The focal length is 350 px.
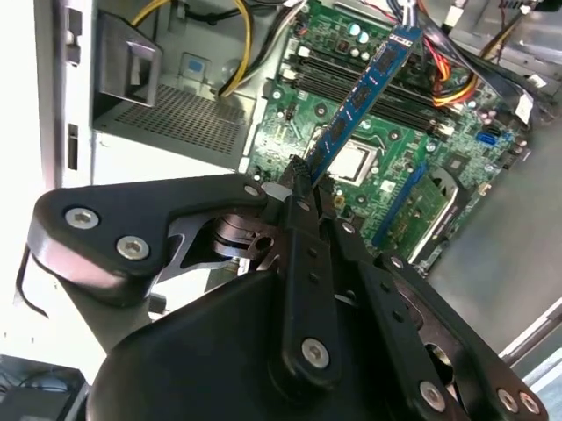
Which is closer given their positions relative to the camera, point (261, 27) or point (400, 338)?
point (400, 338)

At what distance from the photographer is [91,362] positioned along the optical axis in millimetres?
65

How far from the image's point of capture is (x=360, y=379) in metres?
0.071

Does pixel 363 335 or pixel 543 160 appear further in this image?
pixel 543 160

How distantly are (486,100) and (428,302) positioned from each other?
279 mm

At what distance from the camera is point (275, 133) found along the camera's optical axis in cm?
33.2

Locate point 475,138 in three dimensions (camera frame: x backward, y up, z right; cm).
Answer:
(-32.7, 6.7, 18.5)

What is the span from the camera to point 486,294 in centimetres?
33.2

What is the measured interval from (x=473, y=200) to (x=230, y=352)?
1.214ft

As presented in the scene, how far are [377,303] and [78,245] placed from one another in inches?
2.64

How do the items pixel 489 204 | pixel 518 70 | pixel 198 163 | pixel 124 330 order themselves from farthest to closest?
pixel 489 204, pixel 518 70, pixel 198 163, pixel 124 330

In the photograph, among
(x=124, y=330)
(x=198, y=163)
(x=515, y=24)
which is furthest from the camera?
(x=515, y=24)

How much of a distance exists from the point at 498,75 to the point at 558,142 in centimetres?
11.7

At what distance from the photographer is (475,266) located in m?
0.355

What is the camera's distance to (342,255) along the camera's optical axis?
108 mm

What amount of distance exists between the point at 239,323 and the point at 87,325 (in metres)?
0.028

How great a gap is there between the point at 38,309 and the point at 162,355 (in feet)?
0.126

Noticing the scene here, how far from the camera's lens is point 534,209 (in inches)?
12.01

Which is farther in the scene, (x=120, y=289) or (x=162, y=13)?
(x=162, y=13)

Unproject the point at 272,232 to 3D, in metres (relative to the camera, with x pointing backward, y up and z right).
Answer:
(-0.113, -0.008, -0.002)

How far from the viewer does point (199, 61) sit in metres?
0.308

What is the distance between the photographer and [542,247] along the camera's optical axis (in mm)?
287

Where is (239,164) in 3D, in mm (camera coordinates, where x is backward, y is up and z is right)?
(-208, 26, -24)
